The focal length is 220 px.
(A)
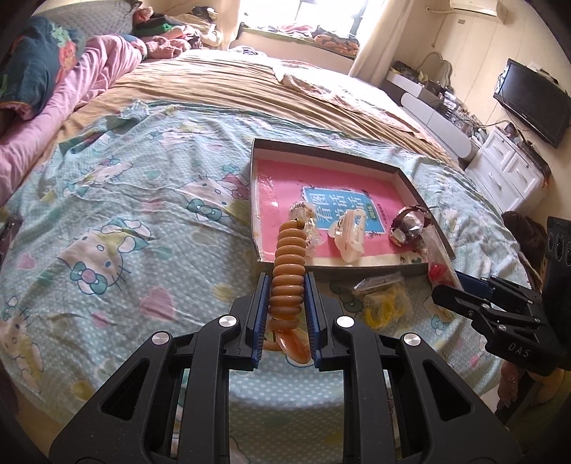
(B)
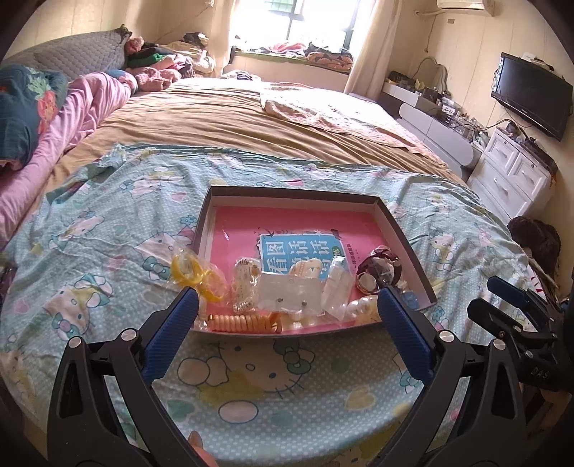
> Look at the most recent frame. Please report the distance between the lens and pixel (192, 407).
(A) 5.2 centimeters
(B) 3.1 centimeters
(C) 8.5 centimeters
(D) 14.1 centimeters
D
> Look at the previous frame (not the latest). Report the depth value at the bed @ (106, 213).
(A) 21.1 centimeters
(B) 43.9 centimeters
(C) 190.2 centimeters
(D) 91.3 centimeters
A
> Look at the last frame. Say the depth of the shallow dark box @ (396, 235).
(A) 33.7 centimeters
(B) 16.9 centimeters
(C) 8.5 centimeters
A
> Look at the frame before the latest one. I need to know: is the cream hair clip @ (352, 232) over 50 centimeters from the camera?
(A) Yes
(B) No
B
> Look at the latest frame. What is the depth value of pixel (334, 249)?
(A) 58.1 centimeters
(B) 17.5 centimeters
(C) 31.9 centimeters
C
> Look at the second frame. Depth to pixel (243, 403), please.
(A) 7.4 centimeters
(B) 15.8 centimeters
B
